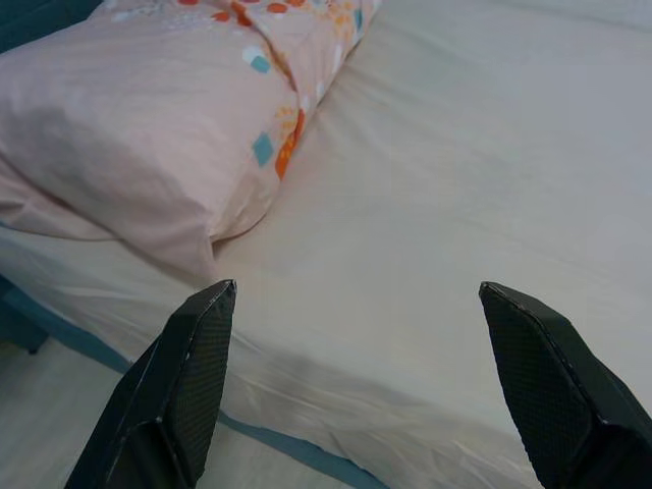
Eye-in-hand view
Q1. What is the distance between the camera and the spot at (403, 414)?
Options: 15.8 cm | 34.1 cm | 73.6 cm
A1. 34.1 cm

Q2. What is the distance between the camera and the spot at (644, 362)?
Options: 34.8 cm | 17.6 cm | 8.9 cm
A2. 34.8 cm

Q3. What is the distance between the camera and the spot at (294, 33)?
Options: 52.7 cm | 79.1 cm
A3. 52.7 cm

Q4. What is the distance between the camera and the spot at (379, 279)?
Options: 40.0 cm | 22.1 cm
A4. 40.0 cm

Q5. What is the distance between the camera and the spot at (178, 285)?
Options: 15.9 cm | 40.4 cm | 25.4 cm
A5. 40.4 cm

